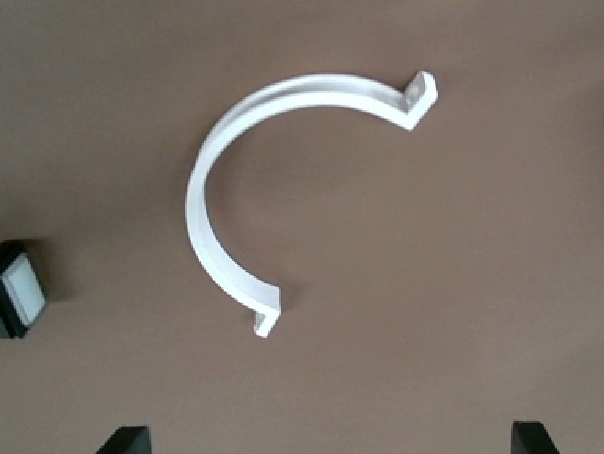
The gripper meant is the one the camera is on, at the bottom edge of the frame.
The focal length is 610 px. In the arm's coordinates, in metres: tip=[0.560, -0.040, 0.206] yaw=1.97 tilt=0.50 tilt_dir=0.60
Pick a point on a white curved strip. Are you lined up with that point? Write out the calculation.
White curved strip: at (349, 91)
Spot straight below the gripper: (310, 108)
Offset right in the image ~ 0.022 m
Offset up in the image ~ 0.013 m
Image right, in the arm's axes = (cos(yaw), sin(yaw)) = (cos(1.97), sin(1.97)) = (-0.389, 0.921)
Image up, in the arm's axes = (-sin(yaw), cos(yaw)) = (-0.921, -0.389)
Move = offset right * image right + offset up * image up = 0.022 * (-0.389, 0.921) + 0.013 * (-0.921, -0.389) = (-0.021, 0.015) m
Target = tip + move = (0.560, -0.040) + (-0.021, 0.015) = (0.539, -0.025) m
Distance to move = sqrt((-0.021)**2 + 0.015**2) = 0.026 m
Lined up (within 0.02 m)? 0.026 >= 0.02, so no
